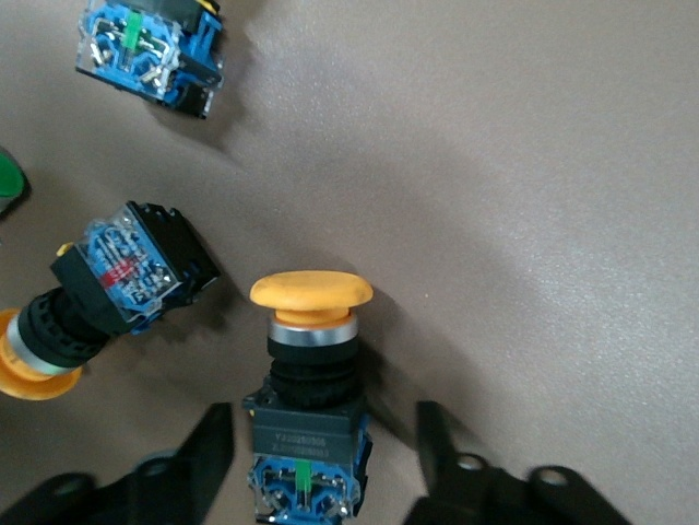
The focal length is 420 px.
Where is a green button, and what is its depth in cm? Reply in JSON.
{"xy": [11, 174], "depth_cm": 16.9}
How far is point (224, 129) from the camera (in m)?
0.16
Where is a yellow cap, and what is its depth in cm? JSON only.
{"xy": [309, 298], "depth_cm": 12.5}
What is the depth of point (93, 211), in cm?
17.2
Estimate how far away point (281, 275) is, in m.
0.14
